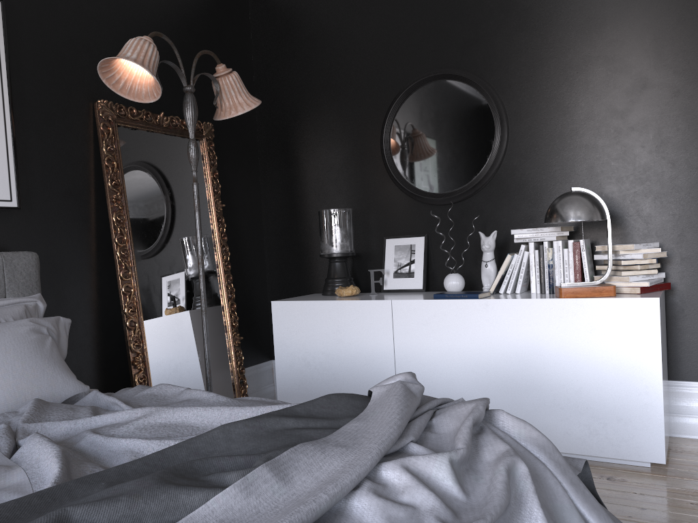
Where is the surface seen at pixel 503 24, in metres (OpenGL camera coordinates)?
(1.00, 1.62, -3.92)

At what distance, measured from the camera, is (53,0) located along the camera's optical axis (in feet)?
11.2

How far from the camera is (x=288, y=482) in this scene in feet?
4.42

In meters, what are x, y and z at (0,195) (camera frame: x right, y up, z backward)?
(-1.77, 0.40, -3.06)

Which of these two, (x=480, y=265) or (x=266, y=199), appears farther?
(x=266, y=199)

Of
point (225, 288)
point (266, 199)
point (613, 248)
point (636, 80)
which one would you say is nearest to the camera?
point (613, 248)

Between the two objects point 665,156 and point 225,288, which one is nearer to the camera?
point 665,156

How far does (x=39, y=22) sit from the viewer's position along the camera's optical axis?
3326 mm

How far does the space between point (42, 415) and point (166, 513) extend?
106 cm

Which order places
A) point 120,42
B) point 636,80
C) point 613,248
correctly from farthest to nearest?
point 120,42 > point 636,80 > point 613,248

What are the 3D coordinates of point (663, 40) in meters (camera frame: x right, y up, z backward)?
(1.81, 1.34, -3.48)

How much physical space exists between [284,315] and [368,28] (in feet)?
7.12

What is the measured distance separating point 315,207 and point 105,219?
1623mm

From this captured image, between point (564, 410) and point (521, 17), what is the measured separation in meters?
2.46

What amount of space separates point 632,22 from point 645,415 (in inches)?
88.8

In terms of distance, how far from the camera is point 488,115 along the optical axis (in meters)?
3.98

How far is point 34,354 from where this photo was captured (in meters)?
2.47

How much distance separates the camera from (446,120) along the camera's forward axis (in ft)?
13.5

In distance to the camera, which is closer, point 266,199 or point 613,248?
point 613,248

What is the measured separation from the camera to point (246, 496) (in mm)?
1263

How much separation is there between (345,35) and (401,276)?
72.8 inches

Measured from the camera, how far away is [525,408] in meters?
3.36

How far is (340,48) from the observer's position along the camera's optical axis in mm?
4530
